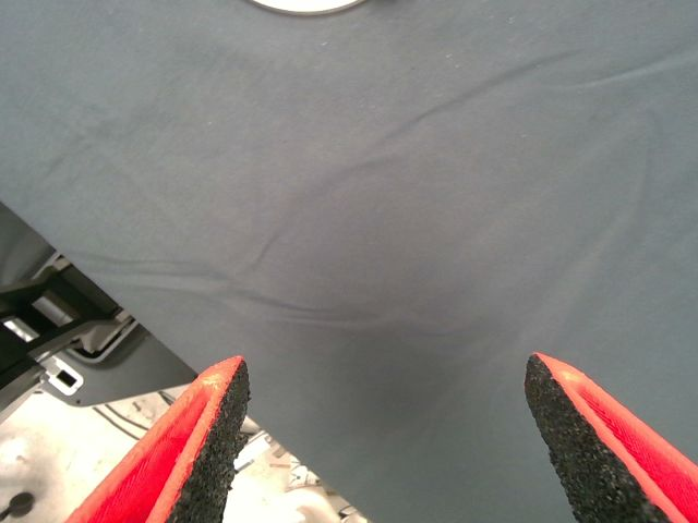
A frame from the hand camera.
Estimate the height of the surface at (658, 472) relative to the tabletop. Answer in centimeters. around 18.9 cm
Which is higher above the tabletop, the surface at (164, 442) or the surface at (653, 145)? the surface at (164, 442)
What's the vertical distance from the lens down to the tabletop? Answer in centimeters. around 24.4 cm
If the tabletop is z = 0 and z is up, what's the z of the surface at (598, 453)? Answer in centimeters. around 18.4 cm
